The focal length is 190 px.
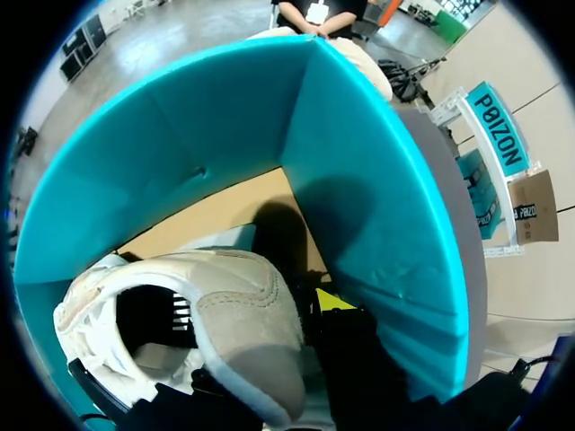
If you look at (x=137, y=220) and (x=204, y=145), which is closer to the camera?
(x=204, y=145)

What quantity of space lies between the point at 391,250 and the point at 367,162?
0.125 ft

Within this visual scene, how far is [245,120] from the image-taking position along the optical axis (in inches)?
3.55

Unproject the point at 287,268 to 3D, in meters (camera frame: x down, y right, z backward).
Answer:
(0.044, -0.012, -0.170)

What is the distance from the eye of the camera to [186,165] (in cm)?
10.0

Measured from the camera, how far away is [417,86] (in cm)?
138.2

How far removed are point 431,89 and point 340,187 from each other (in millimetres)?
2229

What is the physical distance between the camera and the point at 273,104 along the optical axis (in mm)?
86

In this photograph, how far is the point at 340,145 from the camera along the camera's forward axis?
77mm

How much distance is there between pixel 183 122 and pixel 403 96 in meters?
1.95

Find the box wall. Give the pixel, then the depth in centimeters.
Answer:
(377, 206), 7.1 centimeters

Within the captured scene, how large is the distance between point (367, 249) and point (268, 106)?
0.09 metres

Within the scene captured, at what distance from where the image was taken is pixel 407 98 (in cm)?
130.0

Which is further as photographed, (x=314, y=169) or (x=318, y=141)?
(x=314, y=169)

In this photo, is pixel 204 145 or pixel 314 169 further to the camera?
pixel 314 169

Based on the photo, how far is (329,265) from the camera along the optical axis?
0.545ft

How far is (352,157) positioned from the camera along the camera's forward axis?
0.239 feet

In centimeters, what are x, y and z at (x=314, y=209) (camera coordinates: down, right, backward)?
(-0.9, 1.1, -14.4)
